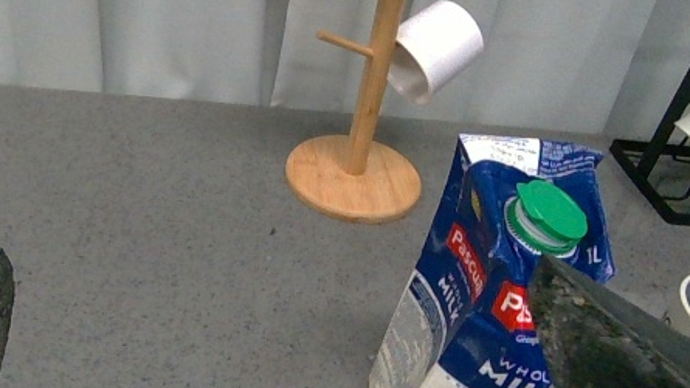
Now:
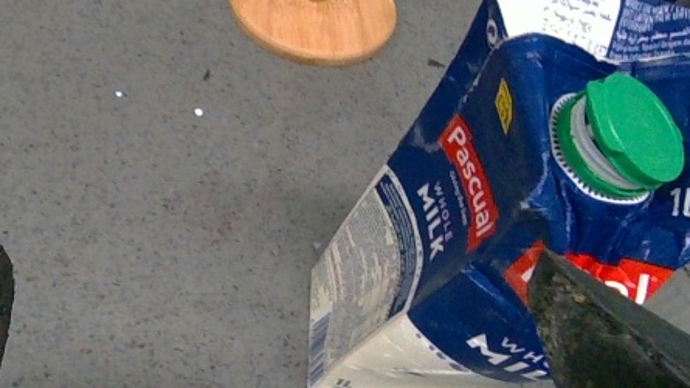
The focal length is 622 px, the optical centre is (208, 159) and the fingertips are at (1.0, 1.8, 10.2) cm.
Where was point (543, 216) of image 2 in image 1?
[503, 261]
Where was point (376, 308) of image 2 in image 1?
[418, 376]
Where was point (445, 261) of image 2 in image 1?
[459, 320]
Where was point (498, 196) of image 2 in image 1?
[482, 263]
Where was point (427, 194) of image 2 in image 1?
[444, 283]
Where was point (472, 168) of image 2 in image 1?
[469, 255]
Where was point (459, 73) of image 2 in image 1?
[451, 193]
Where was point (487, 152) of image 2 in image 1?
[473, 238]
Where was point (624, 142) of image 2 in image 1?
[543, 215]
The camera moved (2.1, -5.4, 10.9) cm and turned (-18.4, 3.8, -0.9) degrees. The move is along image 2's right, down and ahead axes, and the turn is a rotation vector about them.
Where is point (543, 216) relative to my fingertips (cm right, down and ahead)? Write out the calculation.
In image 1: (503, 261)
Lens distortion: small
With the camera's turn undone = (503, 261) rotated by (18.4, -3.8, 0.9) degrees = (453, 64)
Disparity in y = 64 − 216 = -152 px
Pixels from centre = 64 − 159 = -95 px
Depth = (focal length × move down − pixels from centre × move ahead) ÷ disparity = (622 × (-5.4) − (-95) × 10.9) ÷ (-152) = (-3358.8 − (-1035.5)) ÷ (-152) = -2323.3 ÷ (-152) = 15.3 cm
Right of the camera = (x − centre x) × depth ÷ focal length = (543 − 208) × 15.3 ÷ 622 = 8.2 cm
Down from the camera = (y − centre y) × depth ÷ focal length = (216 − 159) × 15.3 ÷ 622 = 1.4 cm
Offset = (right, down, depth) − fingertips = (8.2, 1.4, 15.3) − (1.0, 1.8, 10.2) = (7.2, -0.4, 5.1) cm
Would closing now pinch that exact spot? no
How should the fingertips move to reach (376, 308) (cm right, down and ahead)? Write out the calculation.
In image 1: (418, 376)
Lens distortion: small
With the camera's turn undone = (418, 376) rotated by (18.4, -3.8, 0.9) degrees = (361, 169)
Disparity in y = 169 − 308 = -139 px
Pixels from centre = 169 − 159 = 10 px
Depth = (focal length × move down − pixels from centre × move ahead) ÷ disparity = (622 × (-5.4) − 10 × 10.9) ÷ (-139) = (-3358.8 − 109) ÷ (-139) = -3467.8 ÷ (-139) = 24.9 cm
Right of the camera = (x − centre x) × depth ÷ focal length = (376 − 208) × 24.9 ÷ 622 = 6.7 cm
Down from the camera = (y − centre y) × depth ÷ focal length = (308 − 159) × 24.9 ÷ 622 = 6.0 cm
Offset = (right, down, depth) − fingertips = (6.7, 6.0, 24.9) − (1.0, 1.8, 10.2) = (5.7, 4.2, 14.7) cm
Would closing now pinch that exact spot? no
